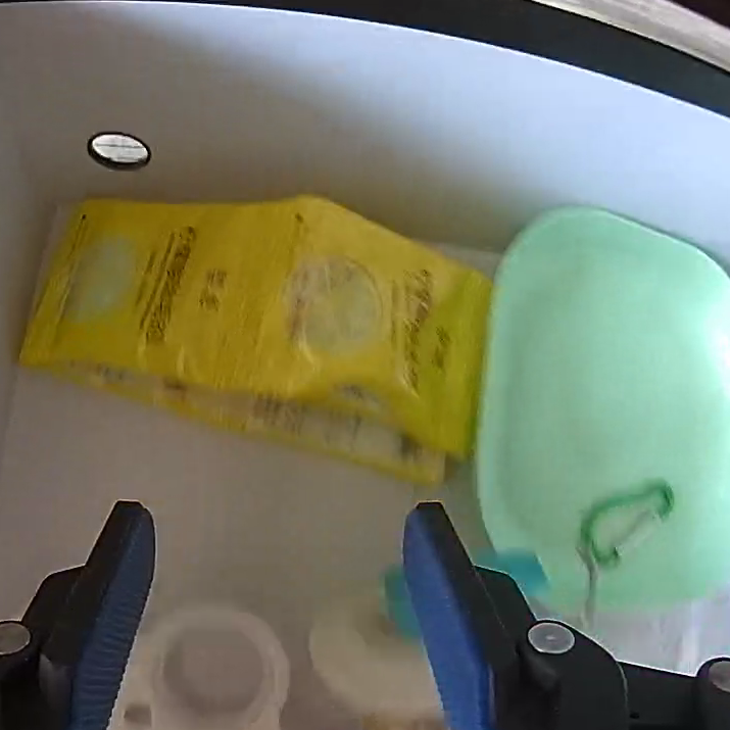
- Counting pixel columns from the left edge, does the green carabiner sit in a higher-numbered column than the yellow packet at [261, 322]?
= yes
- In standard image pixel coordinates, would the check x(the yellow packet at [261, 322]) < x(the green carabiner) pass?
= yes
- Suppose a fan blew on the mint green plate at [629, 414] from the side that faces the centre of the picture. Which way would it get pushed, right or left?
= right
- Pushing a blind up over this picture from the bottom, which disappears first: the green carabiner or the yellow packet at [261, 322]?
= the green carabiner
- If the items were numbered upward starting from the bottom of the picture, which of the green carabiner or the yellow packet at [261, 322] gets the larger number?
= the yellow packet
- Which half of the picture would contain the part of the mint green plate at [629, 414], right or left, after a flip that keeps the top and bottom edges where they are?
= left
